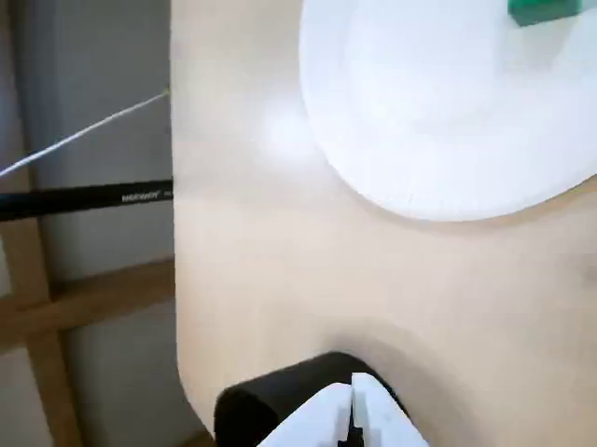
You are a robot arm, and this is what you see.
The camera depth at the dish near (438, 139) is 150 millimetres.
The spot at pixel (514, 307) appears at a camera distance of 146 millimetres.
The 3D distance between the dish near (438, 139) and the spot at pixel (514, 102) comes to 30 millimetres.
